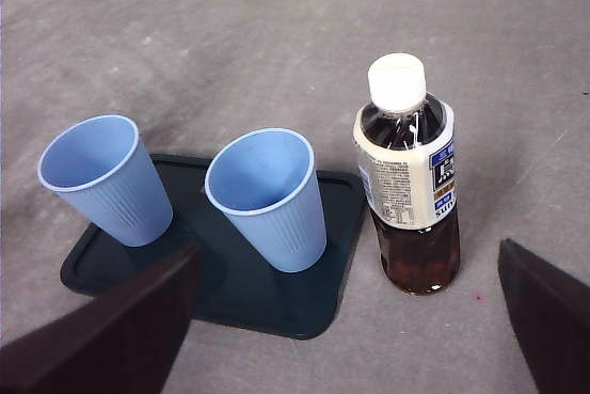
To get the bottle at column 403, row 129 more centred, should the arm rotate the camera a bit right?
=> Yes
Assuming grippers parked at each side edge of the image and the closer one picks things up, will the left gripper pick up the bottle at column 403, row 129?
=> No
